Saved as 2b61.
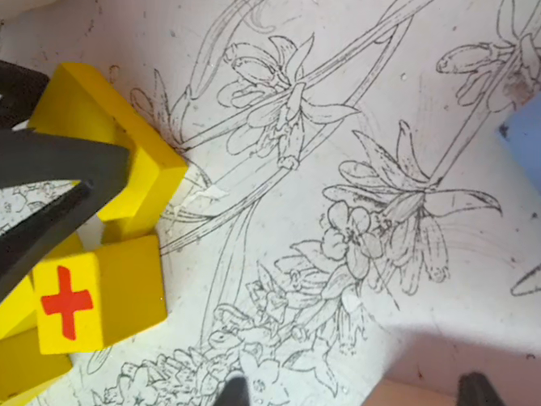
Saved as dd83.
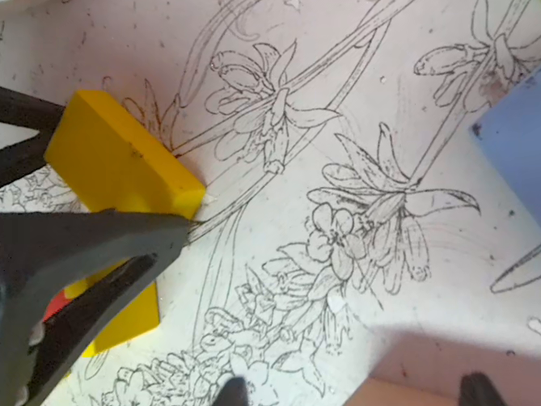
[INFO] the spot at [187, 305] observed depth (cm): 21.2
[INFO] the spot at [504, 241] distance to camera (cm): 15.0
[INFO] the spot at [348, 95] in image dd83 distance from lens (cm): 17.1
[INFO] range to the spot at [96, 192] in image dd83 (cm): 20.8
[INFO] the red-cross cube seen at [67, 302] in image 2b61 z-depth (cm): 19.5
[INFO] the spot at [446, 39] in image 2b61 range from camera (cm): 15.2
